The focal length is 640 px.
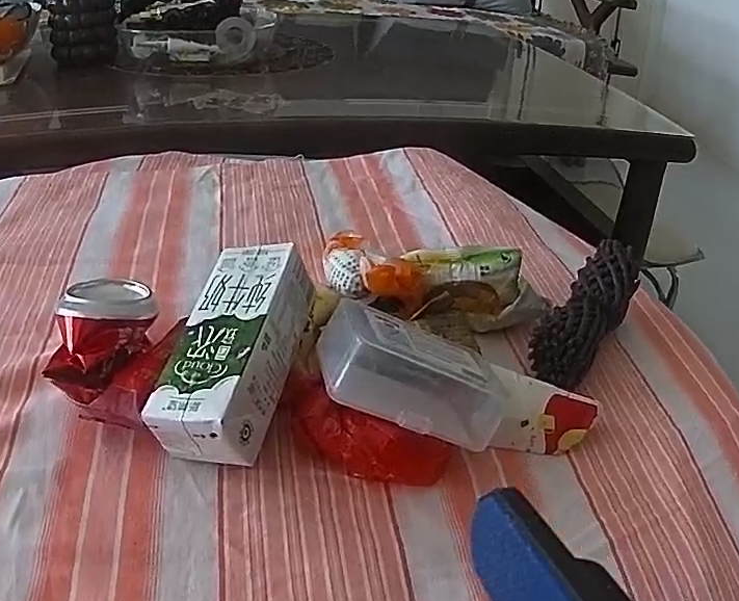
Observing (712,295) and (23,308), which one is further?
(712,295)

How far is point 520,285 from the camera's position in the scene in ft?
1.387

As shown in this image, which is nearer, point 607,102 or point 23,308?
point 23,308

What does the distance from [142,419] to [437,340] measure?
0.153 metres

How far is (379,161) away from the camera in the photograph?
0.636m

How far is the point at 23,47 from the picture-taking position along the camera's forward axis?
0.748 meters

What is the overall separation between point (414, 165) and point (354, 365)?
0.383 meters

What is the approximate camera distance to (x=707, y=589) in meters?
0.274

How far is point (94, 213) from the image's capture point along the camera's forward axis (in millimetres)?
496

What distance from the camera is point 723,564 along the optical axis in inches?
11.30

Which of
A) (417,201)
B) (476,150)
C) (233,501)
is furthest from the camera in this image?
(476,150)

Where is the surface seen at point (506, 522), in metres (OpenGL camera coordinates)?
(0.026, -0.038, -0.106)

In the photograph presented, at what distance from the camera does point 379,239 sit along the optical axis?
52.2 centimetres

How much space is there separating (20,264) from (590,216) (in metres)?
0.889

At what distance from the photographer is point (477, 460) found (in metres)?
0.335

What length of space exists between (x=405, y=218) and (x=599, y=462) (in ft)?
0.931

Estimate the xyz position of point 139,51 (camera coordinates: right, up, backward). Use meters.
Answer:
(-0.297, 0.341, -0.774)

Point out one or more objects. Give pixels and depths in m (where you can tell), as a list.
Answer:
- green-white milk carton (233, 350): 0.296 m
- clear plastic box (410, 376)
- crushed red can (103, 314): 0.307 m
- red wrapper (373, 444): 0.299 m
- dark glass-topped coffee table (320, 100)
